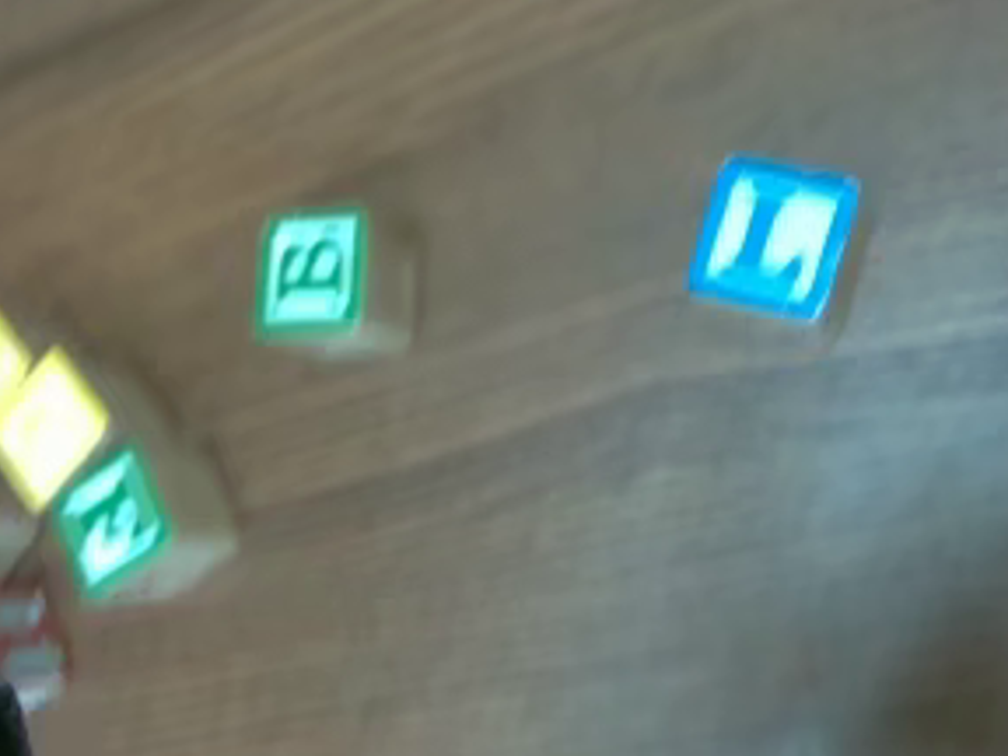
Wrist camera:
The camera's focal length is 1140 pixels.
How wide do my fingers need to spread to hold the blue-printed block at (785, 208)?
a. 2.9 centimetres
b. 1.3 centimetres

a

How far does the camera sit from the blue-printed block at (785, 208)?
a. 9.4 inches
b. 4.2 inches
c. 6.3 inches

a

